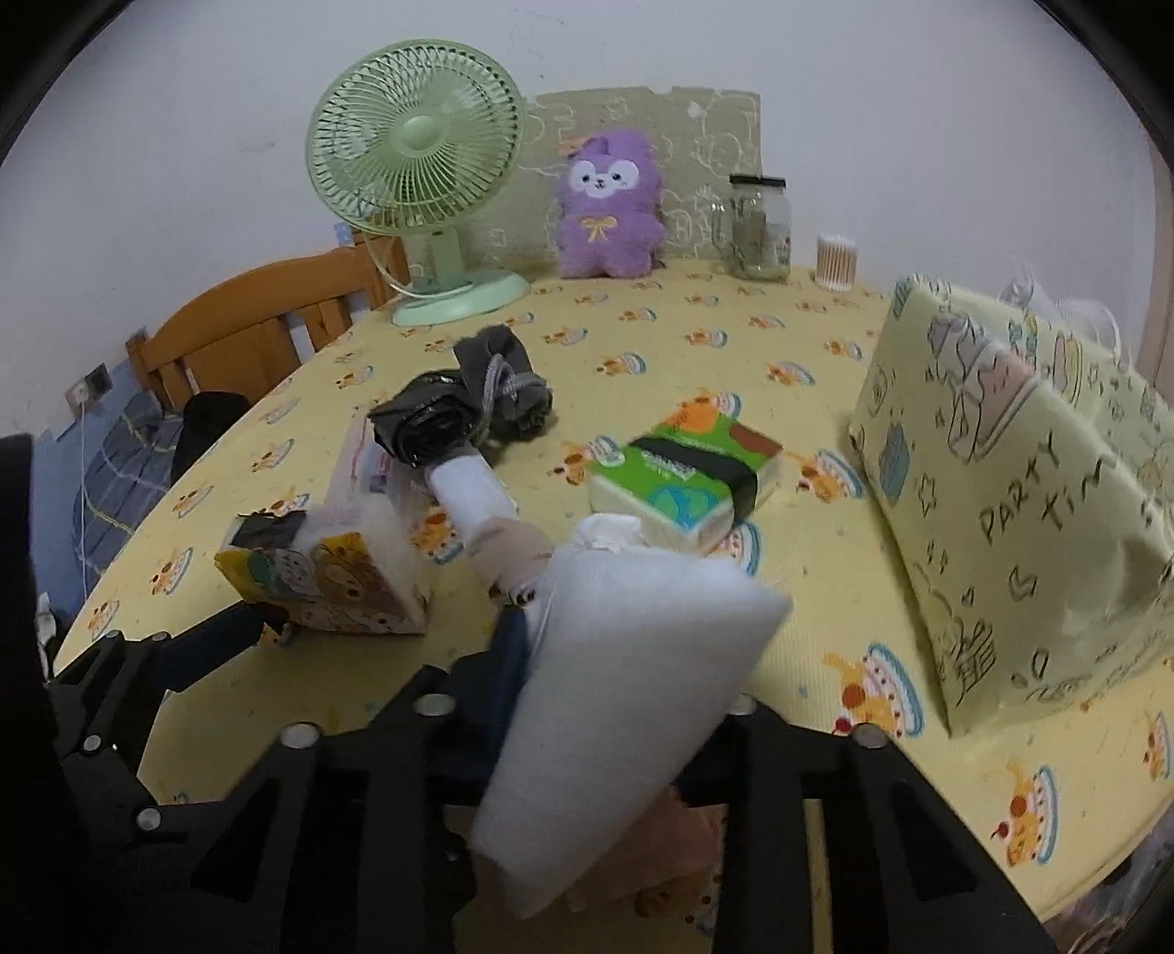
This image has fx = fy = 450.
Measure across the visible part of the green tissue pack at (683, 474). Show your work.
Actual size ~ 6.0 cm
Edge pixels: (626, 444), (752, 511)
Size in the image = sqrt((752 - 626)**2 + (511 - 444)**2) = 143 px
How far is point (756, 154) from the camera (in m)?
0.46
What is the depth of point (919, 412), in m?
0.13
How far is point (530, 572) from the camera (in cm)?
15.2
